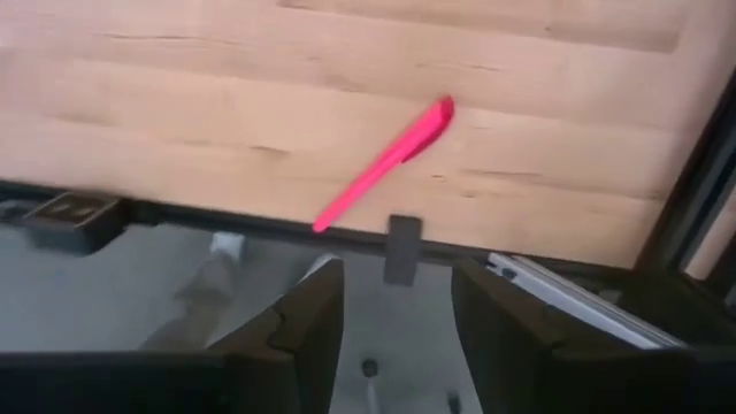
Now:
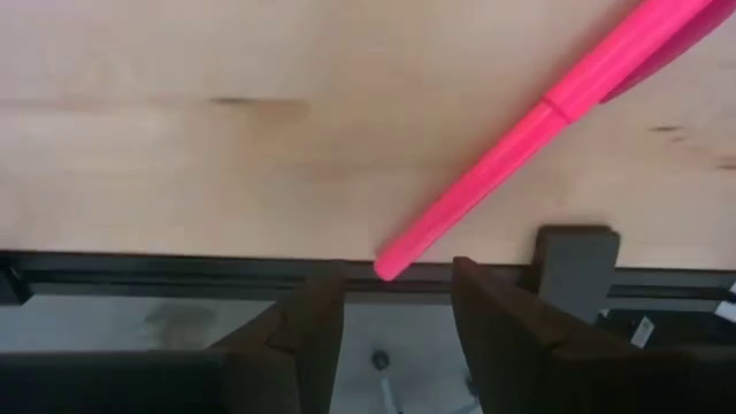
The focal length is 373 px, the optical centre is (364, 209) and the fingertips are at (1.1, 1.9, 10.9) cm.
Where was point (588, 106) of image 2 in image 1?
[398, 163]
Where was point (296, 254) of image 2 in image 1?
[276, 216]
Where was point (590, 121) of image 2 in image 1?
[405, 168]
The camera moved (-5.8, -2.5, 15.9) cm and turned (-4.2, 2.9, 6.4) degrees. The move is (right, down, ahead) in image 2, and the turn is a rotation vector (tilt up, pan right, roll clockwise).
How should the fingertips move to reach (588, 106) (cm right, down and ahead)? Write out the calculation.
Match in image 1: (398, 163)
Lens distortion: small
With the camera's turn undone = (398, 163) rotated by (4.2, -2.9, -6.4) degrees = (372, 133)
Disparity in x = 372 - 588 = -216 px
Pixels from centre = 372 - 364 = 8 px
Depth = (focal length × move right - pixels from centre × move ahead) / disparity = (373 × (-5.8) - 8 × 15.9) / (-216) = (-2163.4 - 127.2) / (-216) = -2290.6 / (-216) = 10.6 cm
Right of the camera = (x - centre x) × depth / focal length = (588 - 364) × 10.6 / 373 = 6.4 cm
Down from the camera = (y - centre y) × depth / focal length = (106 - 209) × 10.6 / 373 = -2.9 cm
Offset = (right, down, depth) - fingertips = (6.4, -2.9, 10.6) - (1.1, 1.9, 10.9) = (5.3, -4.8, -0.3) cm
Between the fingers? no
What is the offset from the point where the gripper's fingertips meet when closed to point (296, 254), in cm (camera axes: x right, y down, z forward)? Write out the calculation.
Match in image 1: (276, 216)
Lens distortion: small
With the camera's turn undone = (276, 216) rotated by (4.2, -2.9, -6.4) degrees = (256, 200)
Disparity in y = 200 - 254 = -54 px
Pixels from centre = 200 - 209 = -9 px
Depth = (focal length × move down - pixels from centre × move ahead) / disparity = (373 × (-2.5) - (-9) × 15.9) / (-54) = (-932.5 - (-143.1)) / (-54) = -789.4 / (-54) = 14.6 cm
Right of the camera = (x - centre x) × depth / focal length = (296 - 364) × 14.6 / 373 = -2.7 cm
Down from the camera = (y - centre y) × depth / focal length = (254 - 209) × 14.6 / 373 = 1.8 cm
Offset = (right, down, depth) - fingertips = (-2.7, 1.8, 14.6) - (1.1, 1.9, 10.9) = (-3.8, -0.1, 3.7) cm
Between the fingers? no
